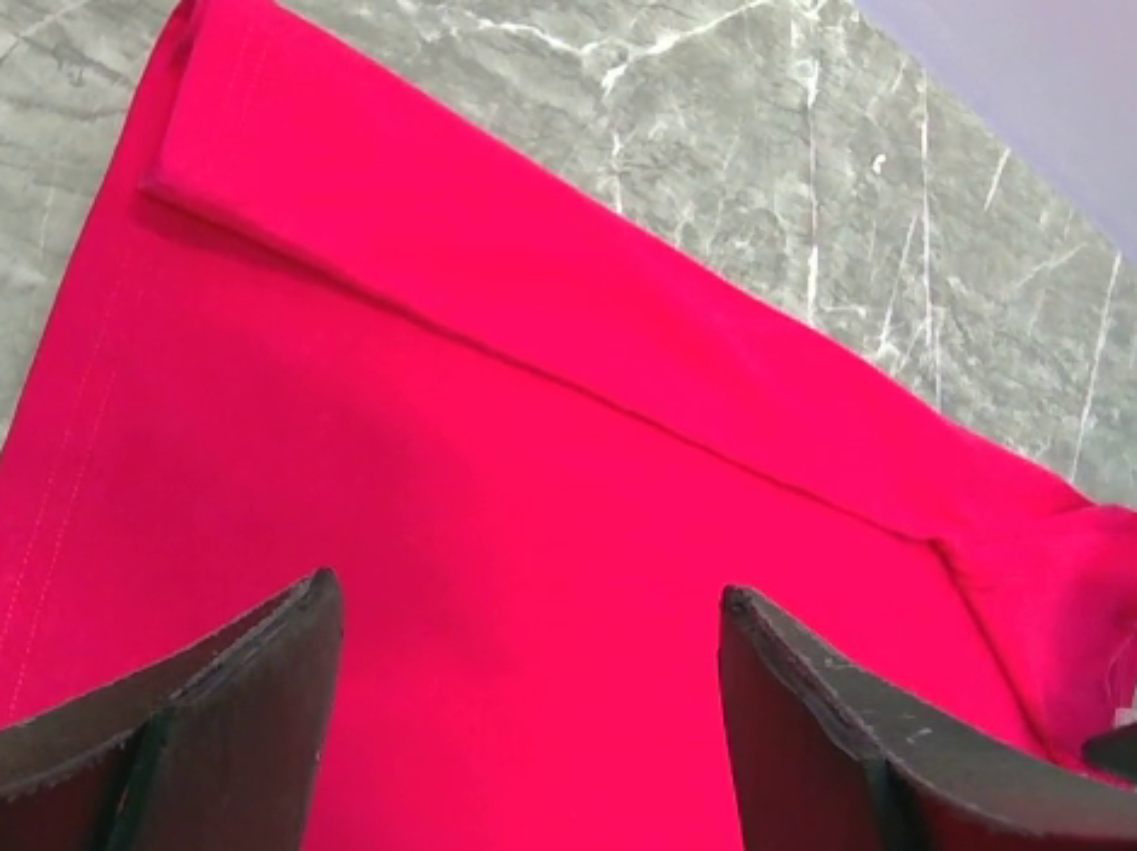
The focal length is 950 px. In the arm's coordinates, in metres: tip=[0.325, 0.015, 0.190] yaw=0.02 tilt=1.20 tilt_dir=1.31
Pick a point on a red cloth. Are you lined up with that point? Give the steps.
Red cloth: pixel (351, 339)
Going straight down, the gripper lands at: (217, 649)
Offset right in the picture ≈ 0.034 m
Offset up in the picture ≈ 0.107 m
Picture right, in the arm's axes = (cos(yaw), sin(yaw)) = (cos(0.02), sin(0.02)) = (1.000, 0.020)
Picture up, in the arm's axes = (-sin(yaw), cos(yaw)) = (-0.020, 1.000)
Move = offset right × picture right + offset up × picture up = 0.034 × (1.000, 0.020) + 0.107 × (-0.020, 1.000) = (0.032, 0.108) m
New position = tip + move = (0.325, 0.015) + (0.032, 0.108) = (0.357, 0.123) m
Distance to move = √(0.032² + 0.108²) = 0.113 m
Lined up (within 0.02 m)? 0.113 ≥ 0.02, so no
